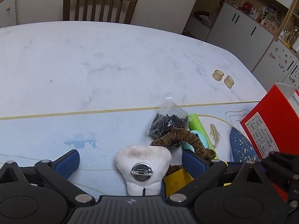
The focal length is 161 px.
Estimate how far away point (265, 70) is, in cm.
140.9
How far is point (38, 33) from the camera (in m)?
0.294
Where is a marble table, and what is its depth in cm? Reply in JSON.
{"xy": [90, 59], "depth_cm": 26.5}
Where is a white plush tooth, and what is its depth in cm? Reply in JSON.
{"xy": [143, 169], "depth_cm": 13.8}
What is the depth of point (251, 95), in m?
0.356
